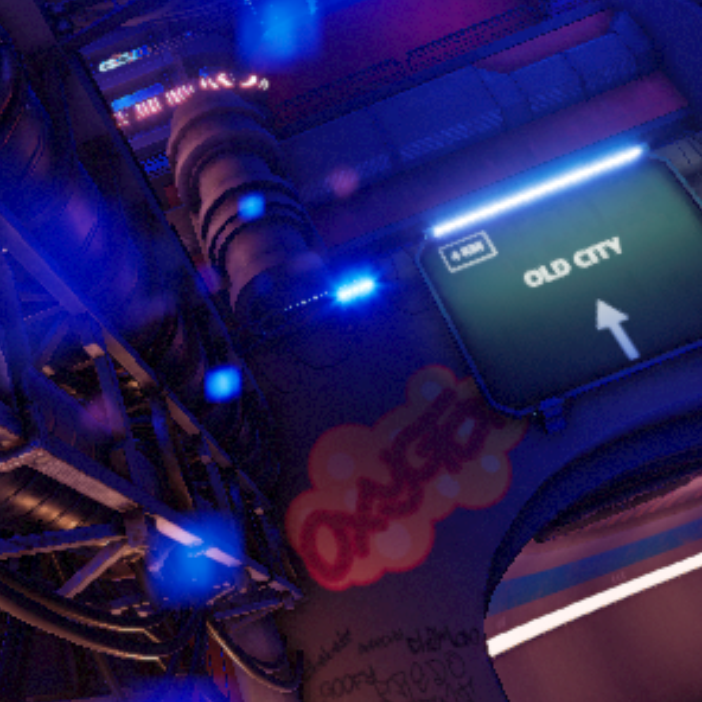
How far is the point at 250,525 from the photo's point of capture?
46.7ft

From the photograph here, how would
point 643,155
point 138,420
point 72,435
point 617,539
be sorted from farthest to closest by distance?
1. point 617,539
2. point 643,155
3. point 138,420
4. point 72,435

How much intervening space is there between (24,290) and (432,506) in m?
14.6

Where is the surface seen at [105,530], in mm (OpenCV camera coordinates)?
(-2258, 1606, 6817)

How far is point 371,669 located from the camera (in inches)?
753

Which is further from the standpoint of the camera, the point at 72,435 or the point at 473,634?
the point at 473,634

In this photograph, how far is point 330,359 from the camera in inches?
863

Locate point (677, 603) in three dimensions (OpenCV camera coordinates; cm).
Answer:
(1980, 1539, 5279)

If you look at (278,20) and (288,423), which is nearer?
(288,423)

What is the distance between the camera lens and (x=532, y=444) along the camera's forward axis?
20.8 metres

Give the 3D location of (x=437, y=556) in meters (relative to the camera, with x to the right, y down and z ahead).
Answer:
(1.98, 4.98, 19.95)

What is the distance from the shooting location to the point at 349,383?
2164 cm

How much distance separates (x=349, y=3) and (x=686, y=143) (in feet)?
78.0

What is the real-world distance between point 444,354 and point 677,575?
40159 mm

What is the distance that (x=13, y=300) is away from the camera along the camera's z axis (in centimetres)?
559

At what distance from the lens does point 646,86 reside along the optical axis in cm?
2689

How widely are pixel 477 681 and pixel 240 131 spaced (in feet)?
49.9

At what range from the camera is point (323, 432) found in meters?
21.2

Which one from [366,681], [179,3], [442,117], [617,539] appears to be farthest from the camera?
[617,539]

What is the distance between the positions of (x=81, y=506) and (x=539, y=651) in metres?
37.7

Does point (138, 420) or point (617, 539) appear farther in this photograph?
point (617, 539)

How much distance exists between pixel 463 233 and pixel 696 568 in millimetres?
42091

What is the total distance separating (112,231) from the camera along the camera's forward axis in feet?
27.0
